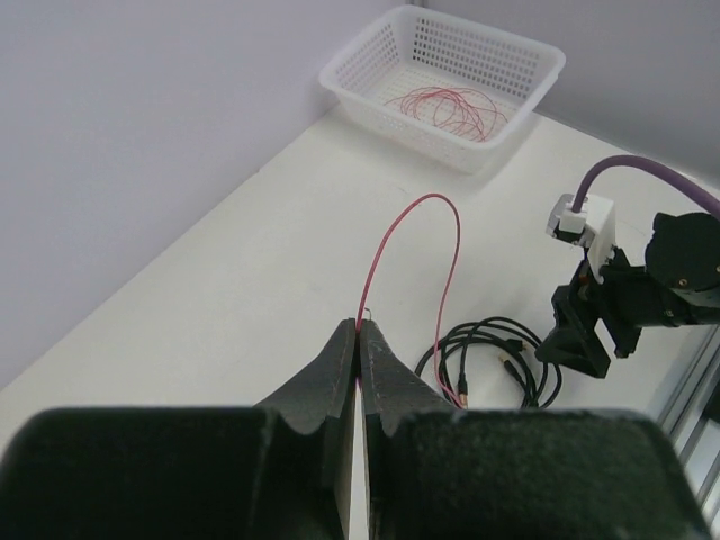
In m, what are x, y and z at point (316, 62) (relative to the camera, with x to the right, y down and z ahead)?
(-0.057, -0.398, 0.773)

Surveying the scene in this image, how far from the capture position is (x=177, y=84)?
606 mm

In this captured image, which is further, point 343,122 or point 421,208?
point 343,122

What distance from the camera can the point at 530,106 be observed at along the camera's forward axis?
65.8 cm

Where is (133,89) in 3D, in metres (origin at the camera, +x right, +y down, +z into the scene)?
(-0.279, -0.255, 0.564)

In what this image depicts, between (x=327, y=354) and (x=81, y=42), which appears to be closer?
(x=327, y=354)

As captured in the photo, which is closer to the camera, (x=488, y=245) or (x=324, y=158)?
(x=488, y=245)

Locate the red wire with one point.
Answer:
(410, 208)

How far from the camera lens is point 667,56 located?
0.634m

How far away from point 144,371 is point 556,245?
646 millimetres

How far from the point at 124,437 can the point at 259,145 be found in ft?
2.684

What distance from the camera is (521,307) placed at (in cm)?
60.4

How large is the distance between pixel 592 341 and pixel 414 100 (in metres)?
0.627

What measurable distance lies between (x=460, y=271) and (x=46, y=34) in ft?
1.890

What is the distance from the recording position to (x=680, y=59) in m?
0.626

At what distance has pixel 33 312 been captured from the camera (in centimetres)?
65.4

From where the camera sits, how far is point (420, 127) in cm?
67.8

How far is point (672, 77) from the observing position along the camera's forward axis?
25.58 inches
